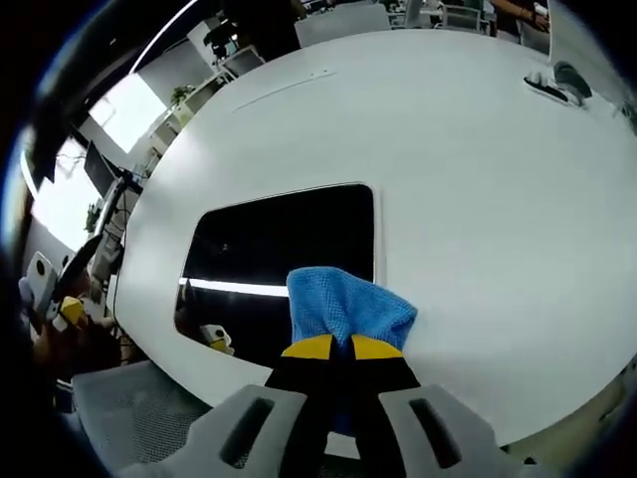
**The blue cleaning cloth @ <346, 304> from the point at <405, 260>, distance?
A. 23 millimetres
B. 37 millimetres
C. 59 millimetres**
C.

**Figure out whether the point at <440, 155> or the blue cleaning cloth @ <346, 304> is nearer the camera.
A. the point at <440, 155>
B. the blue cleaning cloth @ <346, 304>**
B.

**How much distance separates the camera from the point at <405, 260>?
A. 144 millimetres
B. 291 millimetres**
A.

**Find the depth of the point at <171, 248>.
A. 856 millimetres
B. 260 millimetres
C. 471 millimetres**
B.

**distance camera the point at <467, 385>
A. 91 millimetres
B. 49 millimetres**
A.

